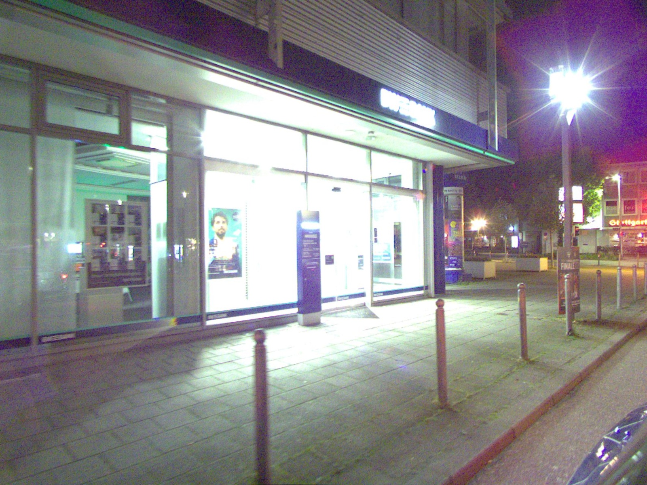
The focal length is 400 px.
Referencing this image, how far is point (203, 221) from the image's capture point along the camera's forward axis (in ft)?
19.5

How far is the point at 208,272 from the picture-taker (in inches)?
245

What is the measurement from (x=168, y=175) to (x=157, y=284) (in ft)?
6.13

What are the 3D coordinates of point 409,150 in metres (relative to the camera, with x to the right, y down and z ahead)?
(2.01, -2.11, 9.71)

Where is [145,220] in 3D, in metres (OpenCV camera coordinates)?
(-2.69, -0.31, 5.87)

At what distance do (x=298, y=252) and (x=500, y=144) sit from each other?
602cm

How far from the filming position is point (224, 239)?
678 cm

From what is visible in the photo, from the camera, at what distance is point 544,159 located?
160 feet

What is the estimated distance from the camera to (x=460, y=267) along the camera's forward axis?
585 inches

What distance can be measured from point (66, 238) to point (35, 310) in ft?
3.16

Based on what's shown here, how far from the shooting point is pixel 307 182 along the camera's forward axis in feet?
25.0

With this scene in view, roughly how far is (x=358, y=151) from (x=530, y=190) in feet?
148

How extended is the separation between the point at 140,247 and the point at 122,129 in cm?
167

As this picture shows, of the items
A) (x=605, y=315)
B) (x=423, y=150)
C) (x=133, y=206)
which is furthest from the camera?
(x=423, y=150)

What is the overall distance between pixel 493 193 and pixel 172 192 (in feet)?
208

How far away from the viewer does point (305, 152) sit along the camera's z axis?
24.9ft

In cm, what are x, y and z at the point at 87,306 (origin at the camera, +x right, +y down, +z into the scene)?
(-344, 91, 563)

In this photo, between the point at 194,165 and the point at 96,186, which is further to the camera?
the point at 96,186

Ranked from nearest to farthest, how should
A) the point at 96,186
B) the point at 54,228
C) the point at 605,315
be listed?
the point at 54,228 → the point at 605,315 → the point at 96,186

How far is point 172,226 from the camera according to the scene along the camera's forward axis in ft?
20.8

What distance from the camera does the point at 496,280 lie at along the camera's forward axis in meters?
15.4

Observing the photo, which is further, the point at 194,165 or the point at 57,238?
the point at 194,165

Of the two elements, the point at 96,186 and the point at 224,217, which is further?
the point at 96,186
